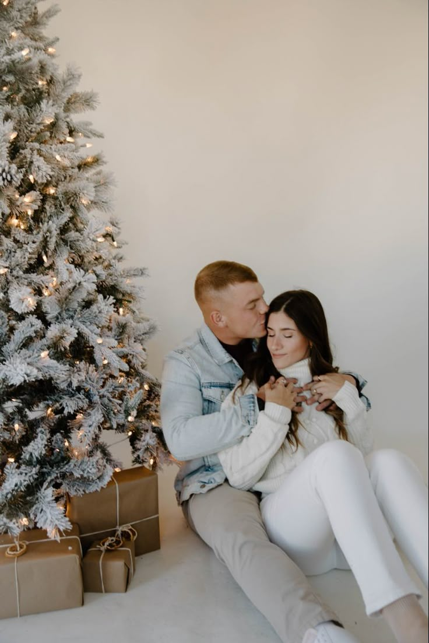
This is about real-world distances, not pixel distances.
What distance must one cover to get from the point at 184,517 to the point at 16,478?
77cm

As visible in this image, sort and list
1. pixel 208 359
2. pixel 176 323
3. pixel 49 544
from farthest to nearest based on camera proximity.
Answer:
pixel 176 323
pixel 208 359
pixel 49 544

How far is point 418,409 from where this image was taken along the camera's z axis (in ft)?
9.74

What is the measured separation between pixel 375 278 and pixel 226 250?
0.79 m

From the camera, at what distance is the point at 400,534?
1204 mm

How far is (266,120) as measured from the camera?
2650 millimetres

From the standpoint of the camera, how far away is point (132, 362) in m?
1.75

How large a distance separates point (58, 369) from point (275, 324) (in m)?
0.63

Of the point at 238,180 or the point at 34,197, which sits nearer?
the point at 34,197

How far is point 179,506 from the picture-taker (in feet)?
6.89

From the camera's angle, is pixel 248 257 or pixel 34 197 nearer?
pixel 34 197

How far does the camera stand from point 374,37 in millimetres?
2822

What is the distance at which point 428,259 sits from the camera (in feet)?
9.96

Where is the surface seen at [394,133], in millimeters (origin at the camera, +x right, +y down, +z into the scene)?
(904, -946, 2885)

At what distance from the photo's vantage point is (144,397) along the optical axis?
1852mm

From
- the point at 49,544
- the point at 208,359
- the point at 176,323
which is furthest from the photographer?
the point at 176,323

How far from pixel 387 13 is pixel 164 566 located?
2723 millimetres

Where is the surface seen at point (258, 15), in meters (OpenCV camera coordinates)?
(0.20, -1.40, 2.62)

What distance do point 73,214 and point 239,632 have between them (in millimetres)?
1210

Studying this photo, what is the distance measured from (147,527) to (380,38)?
2505 mm

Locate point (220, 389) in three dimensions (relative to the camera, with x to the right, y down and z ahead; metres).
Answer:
(0.02, 0.22, 1.83)

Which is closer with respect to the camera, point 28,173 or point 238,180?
point 28,173

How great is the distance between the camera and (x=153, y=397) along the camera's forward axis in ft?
6.19
